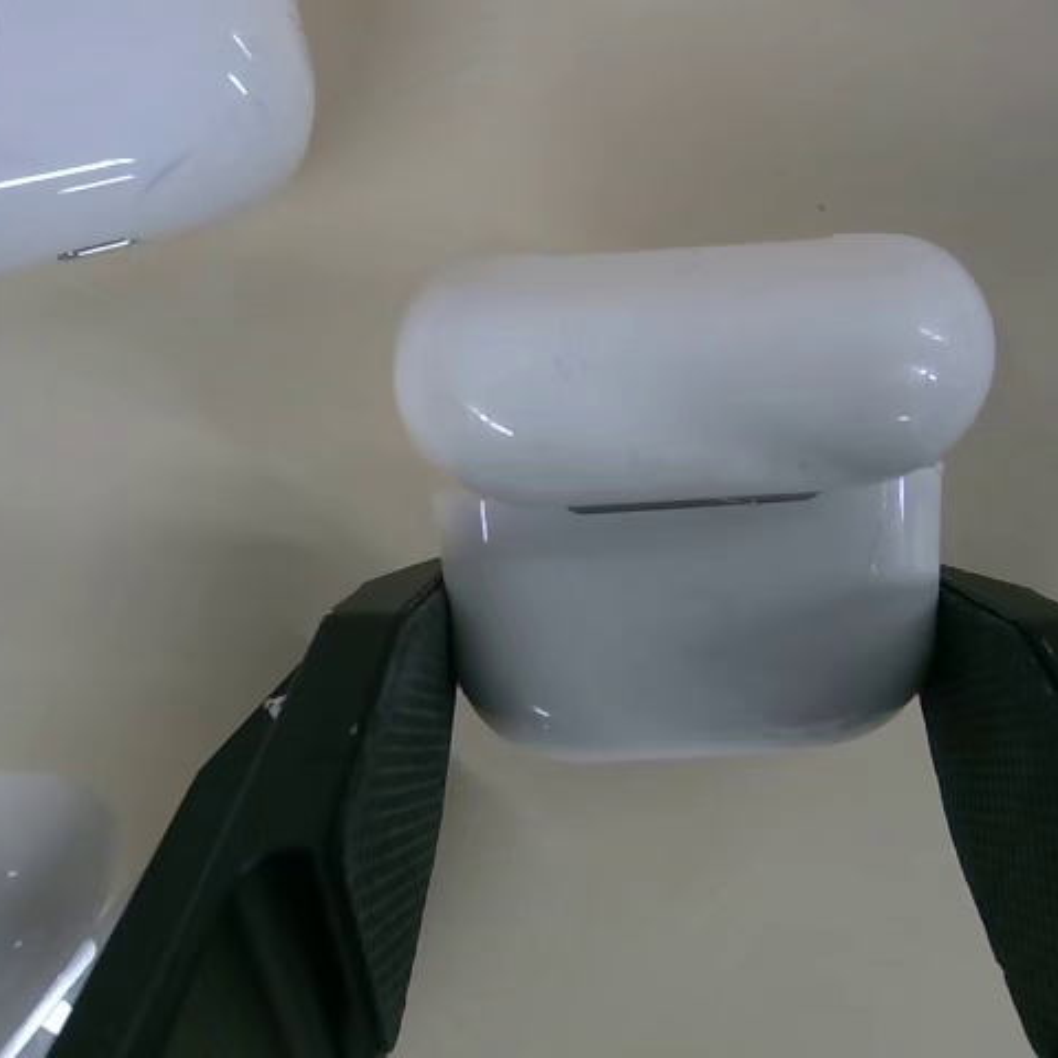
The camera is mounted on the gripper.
Q: How about the white case at (691, 519), does it exceed 9.4 centimetres across? (Y/N)
A: N
Q: Guess how far the white case at (691, 519) is from the lens. Roughly is fine.
A: approximately 8 centimetres
